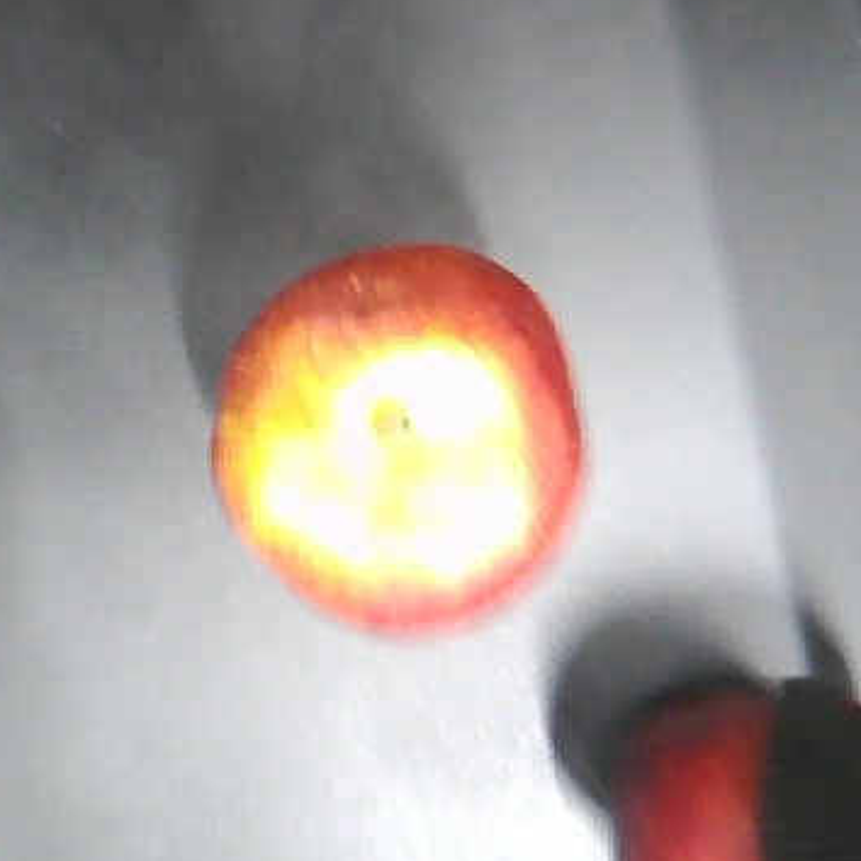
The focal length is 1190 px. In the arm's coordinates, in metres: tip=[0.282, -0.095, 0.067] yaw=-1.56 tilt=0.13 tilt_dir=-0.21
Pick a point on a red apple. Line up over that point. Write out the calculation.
Red apple: pixel (397, 436)
Where the gripper would land: (355, 533)
Gap right in the picture ~ 0.006 m
Gap up in the picture ~ 0.017 m
Picture right, in the arm's axes = (cos(yaw), sin(yaw)) = (cos(-1.56), sin(-1.56)) = (0.011, -1.000)
Picture up, in the arm's axes = (-sin(yaw), cos(yaw)) = (1.000, 0.011)
Move = gap right * picture right + gap up * picture up = 0.006 * (0.011, -1.000) + 0.017 * (1.000, 0.011) = (0.017, -0.006) m
Target = tip + move = (0.282, -0.095) + (0.017, -0.006) = (0.299, -0.101) m
Length of the move = sqrt(0.017**2 + (-0.006)**2) = 0.018 m
Lined up before the move (within 0.02 m)? 0.018 < 0.02, so yes
